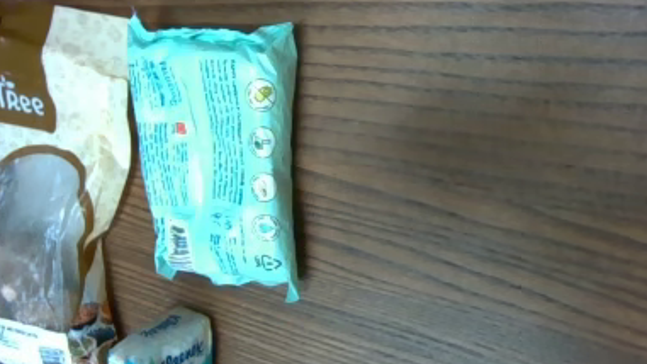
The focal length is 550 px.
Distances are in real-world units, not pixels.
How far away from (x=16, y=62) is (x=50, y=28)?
0.026 metres

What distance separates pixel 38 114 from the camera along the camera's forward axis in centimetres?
28.8

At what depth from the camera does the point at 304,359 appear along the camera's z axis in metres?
0.280

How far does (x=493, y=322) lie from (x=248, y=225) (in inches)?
4.58

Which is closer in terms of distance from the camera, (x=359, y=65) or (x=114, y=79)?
(x=359, y=65)

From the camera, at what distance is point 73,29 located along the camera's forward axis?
0.869 feet

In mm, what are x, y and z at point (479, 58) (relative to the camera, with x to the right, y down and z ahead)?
(62, -49, 217)

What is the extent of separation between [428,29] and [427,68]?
0.015 m

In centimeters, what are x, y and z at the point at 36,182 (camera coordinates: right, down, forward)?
(-15.1, 0.1, 29.8)

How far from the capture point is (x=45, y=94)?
0.279 meters

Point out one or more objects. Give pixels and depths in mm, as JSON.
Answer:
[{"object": "bag", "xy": [2, 164], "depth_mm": 303}]

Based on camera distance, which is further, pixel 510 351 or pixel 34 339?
pixel 34 339

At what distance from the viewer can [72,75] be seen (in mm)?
267

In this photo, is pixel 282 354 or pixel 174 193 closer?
pixel 174 193

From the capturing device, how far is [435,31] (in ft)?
0.725

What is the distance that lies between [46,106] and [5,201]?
6.2cm

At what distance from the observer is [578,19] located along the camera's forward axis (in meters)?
0.201

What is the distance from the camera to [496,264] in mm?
233
